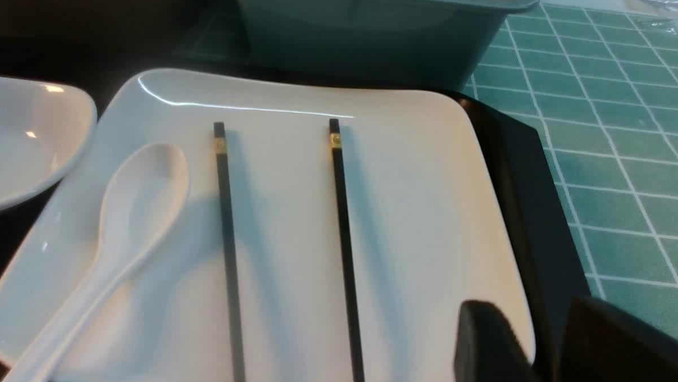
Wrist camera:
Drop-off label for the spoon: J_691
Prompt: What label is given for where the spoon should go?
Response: J_691

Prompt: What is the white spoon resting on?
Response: A white plate

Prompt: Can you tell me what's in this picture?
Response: A white plate holds a white spoon and a pair of dark chopsticks, with part of a white bowl to the left, a dark container behind and green tiles to the right.

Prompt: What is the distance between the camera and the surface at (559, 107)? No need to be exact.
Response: approximately 425 millimetres

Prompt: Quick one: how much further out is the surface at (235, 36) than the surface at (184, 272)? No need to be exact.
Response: approximately 208 millimetres

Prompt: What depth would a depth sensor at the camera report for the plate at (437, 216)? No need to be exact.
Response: approximately 301 millimetres

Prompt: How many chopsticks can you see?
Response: There are two chopsticks.

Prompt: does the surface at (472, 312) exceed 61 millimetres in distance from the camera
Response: yes

